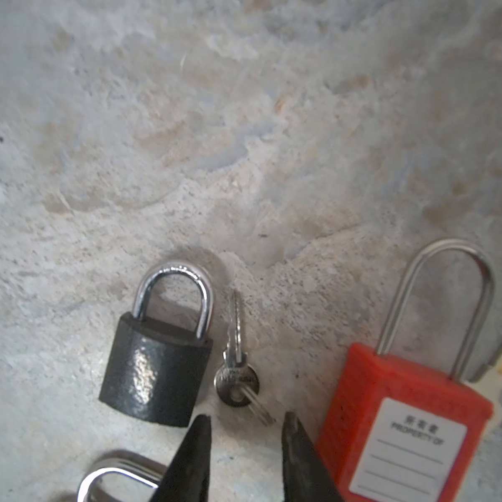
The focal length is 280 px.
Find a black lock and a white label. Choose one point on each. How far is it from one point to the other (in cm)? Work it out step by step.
Black lock: at (157, 356), depth: about 9.0 cm
White label: at (414, 441), depth: about 8.5 cm
Difference across the image: about 8.2 cm
Depth difference = 9.0 - 8.5 = 0.5 cm
Total distance = sqrt(difference across the image^2 + depth difference^2) = sqrt(8.2^2 + 0.5^2) = 8.2 cm
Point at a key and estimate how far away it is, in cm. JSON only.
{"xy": [489, 384], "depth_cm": 10.3}
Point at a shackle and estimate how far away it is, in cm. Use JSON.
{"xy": [442, 244], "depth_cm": 9.9}
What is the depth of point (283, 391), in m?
0.105
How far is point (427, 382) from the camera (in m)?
0.083
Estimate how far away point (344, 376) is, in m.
0.099
